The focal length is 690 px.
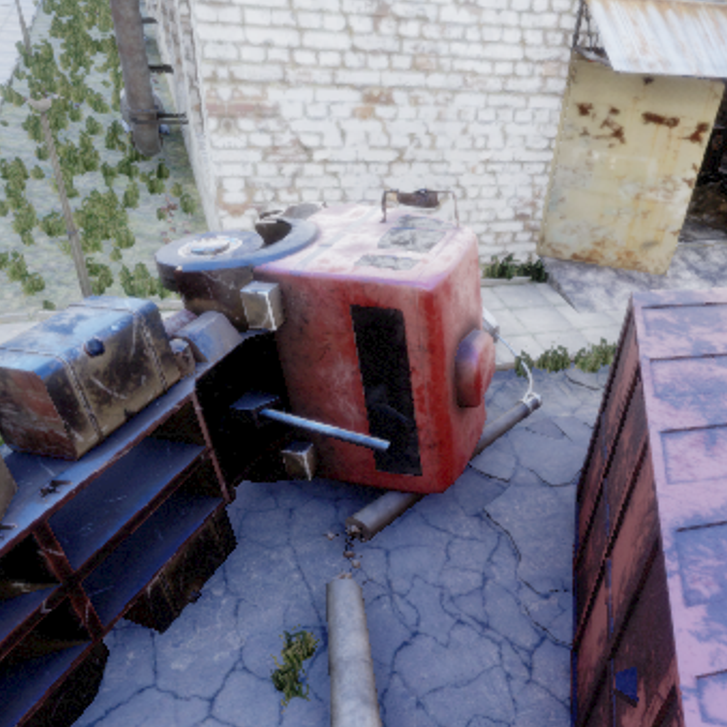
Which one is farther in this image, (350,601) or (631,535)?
(350,601)

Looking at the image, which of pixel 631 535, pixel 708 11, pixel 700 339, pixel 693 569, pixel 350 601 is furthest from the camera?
pixel 708 11

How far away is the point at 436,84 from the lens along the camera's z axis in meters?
12.6

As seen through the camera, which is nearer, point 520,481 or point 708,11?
point 520,481

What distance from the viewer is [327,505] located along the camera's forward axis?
351 inches

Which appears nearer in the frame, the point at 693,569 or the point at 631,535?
the point at 693,569

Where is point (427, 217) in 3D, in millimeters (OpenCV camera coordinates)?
(860, -1764, 8711)

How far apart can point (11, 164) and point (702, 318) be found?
55.9ft

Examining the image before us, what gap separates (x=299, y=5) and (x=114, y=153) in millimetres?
10268

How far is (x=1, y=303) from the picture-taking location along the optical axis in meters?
13.1

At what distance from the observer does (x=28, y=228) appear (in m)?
15.8

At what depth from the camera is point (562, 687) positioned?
660cm

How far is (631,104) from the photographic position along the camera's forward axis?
42.7 feet

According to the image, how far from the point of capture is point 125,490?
6.90 meters

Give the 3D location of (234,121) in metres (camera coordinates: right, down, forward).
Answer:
(-1.96, -3.87, 12.21)

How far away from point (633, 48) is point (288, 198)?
21.5ft

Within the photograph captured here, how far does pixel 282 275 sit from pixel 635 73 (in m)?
8.97

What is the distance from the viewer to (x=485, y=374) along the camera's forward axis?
802 cm

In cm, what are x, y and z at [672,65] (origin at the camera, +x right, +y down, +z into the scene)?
(545, -517, 1187)

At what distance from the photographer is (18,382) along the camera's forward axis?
19.9 ft

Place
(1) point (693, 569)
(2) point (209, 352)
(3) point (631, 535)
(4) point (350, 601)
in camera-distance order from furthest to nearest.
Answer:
1. (2) point (209, 352)
2. (4) point (350, 601)
3. (3) point (631, 535)
4. (1) point (693, 569)

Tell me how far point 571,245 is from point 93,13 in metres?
30.0

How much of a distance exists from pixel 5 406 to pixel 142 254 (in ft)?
30.1
